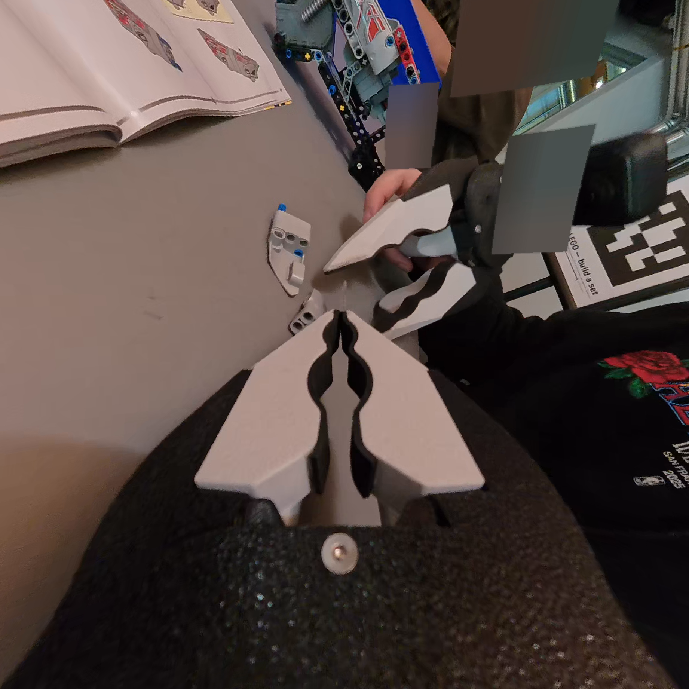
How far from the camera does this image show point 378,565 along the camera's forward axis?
0.159ft

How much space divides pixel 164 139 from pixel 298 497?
0.161m

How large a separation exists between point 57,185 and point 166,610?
0.123 m

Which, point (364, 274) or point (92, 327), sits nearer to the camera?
point (92, 327)

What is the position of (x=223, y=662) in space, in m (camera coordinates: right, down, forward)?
(-0.016, 0.042, 0.039)

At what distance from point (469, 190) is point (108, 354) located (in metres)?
0.221

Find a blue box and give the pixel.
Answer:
(414,38)

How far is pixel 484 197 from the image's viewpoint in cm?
21.3

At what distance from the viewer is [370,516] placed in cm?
17.2

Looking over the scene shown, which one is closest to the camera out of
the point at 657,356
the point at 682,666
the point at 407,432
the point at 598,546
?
the point at 407,432

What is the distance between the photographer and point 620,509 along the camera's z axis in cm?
21.9

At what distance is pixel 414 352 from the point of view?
31.0 cm

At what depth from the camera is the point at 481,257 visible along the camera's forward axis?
8.83 inches

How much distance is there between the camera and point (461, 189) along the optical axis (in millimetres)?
208

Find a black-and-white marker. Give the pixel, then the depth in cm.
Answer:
[643,240], 61.9 cm

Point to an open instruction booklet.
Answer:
(100, 85)

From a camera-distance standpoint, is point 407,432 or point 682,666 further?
point 682,666

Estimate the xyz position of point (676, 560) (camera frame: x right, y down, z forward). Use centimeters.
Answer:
(21.0, 13.7, 19.0)

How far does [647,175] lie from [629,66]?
488.6 cm

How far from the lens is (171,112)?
0.126 m
